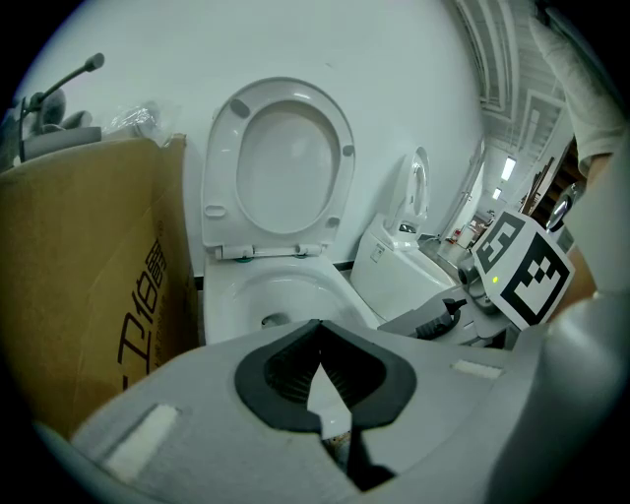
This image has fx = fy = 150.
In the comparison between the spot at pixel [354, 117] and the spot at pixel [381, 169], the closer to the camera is the spot at pixel [354, 117].
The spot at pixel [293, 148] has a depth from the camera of 0.289 m.
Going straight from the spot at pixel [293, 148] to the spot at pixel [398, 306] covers 0.908 m.
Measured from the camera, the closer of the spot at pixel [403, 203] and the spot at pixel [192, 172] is the spot at pixel [192, 172].
